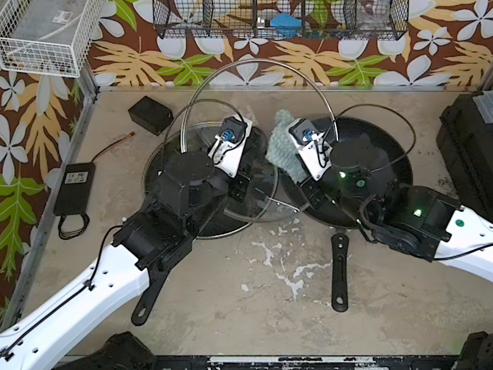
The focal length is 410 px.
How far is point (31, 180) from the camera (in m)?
0.969
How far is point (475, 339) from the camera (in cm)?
68.0
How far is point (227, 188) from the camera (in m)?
0.638
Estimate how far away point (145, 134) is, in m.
1.124
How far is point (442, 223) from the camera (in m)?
0.497
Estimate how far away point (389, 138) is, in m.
1.011
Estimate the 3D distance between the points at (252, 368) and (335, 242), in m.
0.283
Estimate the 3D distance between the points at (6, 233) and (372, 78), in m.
1.021
